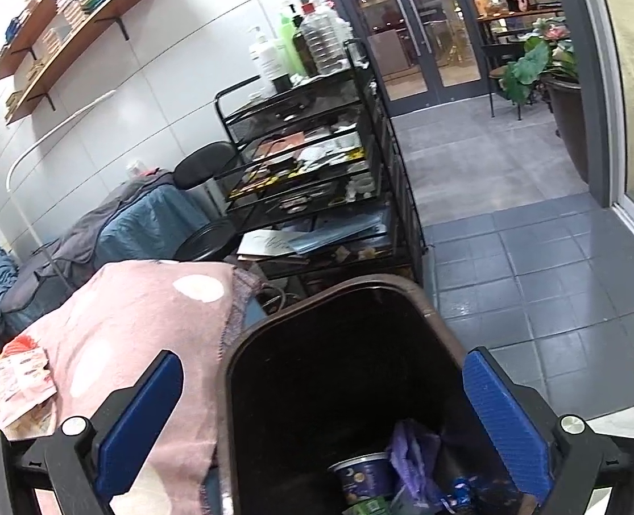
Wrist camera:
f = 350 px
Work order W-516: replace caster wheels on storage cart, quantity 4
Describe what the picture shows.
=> A gripper with blue pads is held over a dark open bin with some rubbish in it, in a tiled room with a bed under a pink cover, a black shelved cart and glass doors.
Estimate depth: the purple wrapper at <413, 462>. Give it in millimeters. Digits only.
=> 386
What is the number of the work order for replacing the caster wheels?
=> The work order number is W-516.
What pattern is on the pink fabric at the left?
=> Large white spots
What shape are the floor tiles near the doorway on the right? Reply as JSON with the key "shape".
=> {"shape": "rectangular"}
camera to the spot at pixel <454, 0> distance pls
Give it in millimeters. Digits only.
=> 2994
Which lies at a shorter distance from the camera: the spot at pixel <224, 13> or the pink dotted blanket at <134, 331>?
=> pink dotted blanket at <134, 331>
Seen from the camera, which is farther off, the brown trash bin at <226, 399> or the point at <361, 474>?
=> point at <361, 474>
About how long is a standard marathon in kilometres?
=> About 42 kilometres
